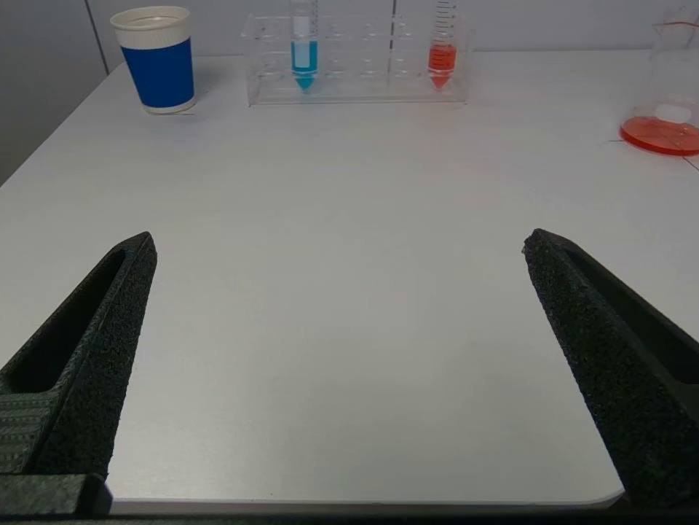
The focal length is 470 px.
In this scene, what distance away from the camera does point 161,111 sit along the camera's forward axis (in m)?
0.492

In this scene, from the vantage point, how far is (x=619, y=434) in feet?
0.289

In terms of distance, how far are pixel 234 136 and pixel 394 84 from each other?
0.195m

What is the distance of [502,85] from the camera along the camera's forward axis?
56.6cm

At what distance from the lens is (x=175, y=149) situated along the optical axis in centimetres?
43.8

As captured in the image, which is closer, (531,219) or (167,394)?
(167,394)

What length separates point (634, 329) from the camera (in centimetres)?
9.2

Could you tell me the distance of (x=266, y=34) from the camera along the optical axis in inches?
22.29

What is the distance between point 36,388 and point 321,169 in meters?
0.357

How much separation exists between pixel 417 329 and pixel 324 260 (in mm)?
83

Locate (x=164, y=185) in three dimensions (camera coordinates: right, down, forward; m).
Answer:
(-0.160, -0.066, 0.392)

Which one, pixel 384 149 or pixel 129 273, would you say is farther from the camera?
pixel 384 149

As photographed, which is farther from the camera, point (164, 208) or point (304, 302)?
point (164, 208)

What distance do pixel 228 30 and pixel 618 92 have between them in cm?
49.0

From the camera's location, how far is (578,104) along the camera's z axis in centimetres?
53.0

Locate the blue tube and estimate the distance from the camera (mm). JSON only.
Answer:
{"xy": [303, 57], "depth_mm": 498}

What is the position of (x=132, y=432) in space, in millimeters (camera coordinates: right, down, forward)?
(-109, 86, 227)

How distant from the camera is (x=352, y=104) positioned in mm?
520

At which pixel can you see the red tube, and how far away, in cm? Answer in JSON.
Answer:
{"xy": [441, 57], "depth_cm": 50.0}
